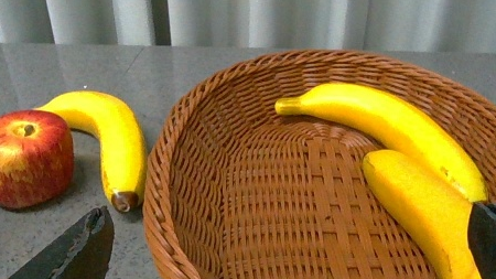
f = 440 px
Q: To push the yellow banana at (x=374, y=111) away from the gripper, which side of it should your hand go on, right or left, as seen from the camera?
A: left
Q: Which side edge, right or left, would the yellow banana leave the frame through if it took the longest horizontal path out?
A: left
